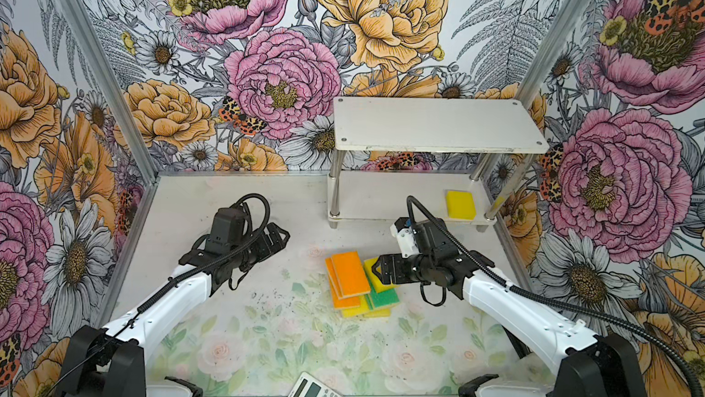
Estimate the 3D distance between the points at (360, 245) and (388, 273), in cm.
27.7
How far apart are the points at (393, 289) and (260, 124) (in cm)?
65.3
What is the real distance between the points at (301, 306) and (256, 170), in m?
0.567
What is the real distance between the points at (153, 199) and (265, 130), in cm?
44.2
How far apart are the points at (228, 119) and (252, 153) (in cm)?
15.5
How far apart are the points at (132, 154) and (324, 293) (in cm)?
78.3
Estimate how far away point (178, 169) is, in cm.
128.6
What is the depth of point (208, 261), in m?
0.620
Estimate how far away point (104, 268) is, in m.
0.993
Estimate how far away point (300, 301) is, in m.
0.933
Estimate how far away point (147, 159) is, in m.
1.210
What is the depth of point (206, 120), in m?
1.125
